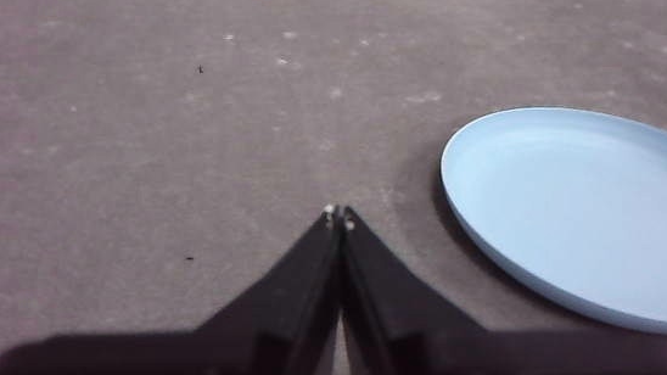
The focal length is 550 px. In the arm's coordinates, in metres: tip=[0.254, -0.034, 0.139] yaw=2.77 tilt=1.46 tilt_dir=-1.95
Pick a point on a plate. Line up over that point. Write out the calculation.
Plate: pixel (586, 211)
Going straight down, the gripper lands: below the picture
Offset right in the picture ≈ 0.161 m
Offset up in the picture ≈ 0.178 m
Picture right, in the arm's axes = (cos(yaw), sin(yaw)) = (cos(2.77), sin(2.77)) = (-0.932, 0.363)
Picture up, in the arm's axes = (-sin(yaw), cos(yaw)) = (-0.363, -0.932)
Move = offset right × picture right + offset up × picture up = 0.161 × (-0.932, 0.363) + 0.178 × (-0.363, -0.932) = (-0.215, -0.107) m
Goal = tip + move = (0.254, -0.034) + (-0.215, -0.107) = (0.039, -0.141) m
Length of the move = √((-0.215)² + (-0.107)²) = 0.240 m
Already lined up (within 0.02 m)? 0.240 ≥ 0.02, so no
